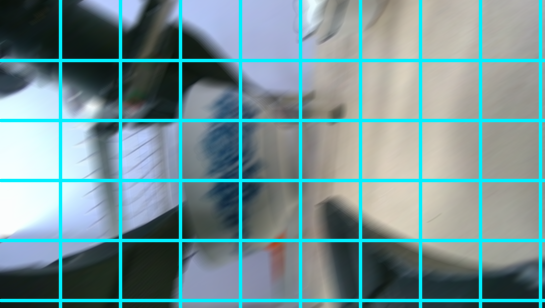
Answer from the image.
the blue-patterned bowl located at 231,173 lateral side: Left
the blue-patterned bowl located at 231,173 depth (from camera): 129 millimeters
